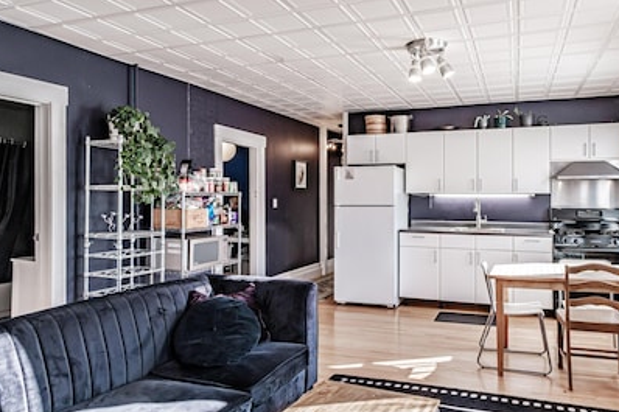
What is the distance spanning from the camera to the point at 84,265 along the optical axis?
4.23 meters

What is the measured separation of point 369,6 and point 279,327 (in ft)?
6.97

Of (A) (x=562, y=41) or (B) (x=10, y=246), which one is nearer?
(A) (x=562, y=41)

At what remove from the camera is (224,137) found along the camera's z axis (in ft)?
19.5

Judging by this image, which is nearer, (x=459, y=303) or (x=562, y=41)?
(x=562, y=41)

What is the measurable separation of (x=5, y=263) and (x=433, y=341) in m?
4.70

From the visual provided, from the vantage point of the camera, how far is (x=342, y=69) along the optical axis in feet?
15.0

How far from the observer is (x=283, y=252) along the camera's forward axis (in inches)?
288

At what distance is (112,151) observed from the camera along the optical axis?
456 centimetres

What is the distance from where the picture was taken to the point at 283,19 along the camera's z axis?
3396 mm

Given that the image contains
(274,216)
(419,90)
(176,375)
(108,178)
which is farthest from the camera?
(274,216)

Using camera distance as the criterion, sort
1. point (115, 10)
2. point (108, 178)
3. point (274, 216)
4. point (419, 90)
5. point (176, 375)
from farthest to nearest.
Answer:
point (274, 216)
point (419, 90)
point (108, 178)
point (115, 10)
point (176, 375)

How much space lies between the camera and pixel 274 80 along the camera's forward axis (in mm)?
5083

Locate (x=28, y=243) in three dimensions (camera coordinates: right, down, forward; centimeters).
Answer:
(-322, 43, 593)

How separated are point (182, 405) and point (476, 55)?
3451 millimetres

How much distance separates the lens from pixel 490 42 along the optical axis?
377 centimetres

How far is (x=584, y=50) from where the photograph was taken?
3926mm

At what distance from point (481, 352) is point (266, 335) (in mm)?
1877

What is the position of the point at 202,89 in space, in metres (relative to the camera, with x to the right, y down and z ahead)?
(-1.15, -1.28, 5.53)

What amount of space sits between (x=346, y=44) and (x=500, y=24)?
1144mm

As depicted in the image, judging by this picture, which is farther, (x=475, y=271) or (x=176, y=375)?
(x=475, y=271)

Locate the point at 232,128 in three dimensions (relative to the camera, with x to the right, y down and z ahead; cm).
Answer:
(-91, -93, 602)

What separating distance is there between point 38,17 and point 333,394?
3170 millimetres
